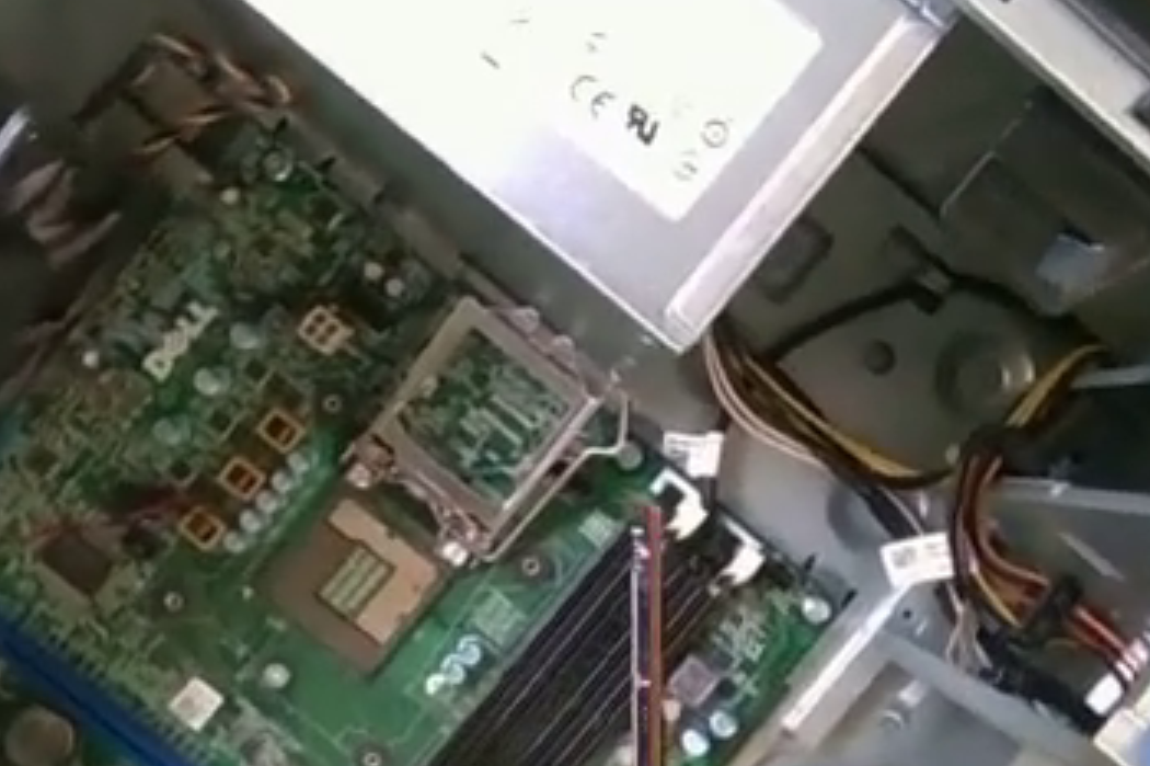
**Question:** Set the gripper width for the square processor socket @ (353, 580): how wide is it?
**Answer:** 1.6 in

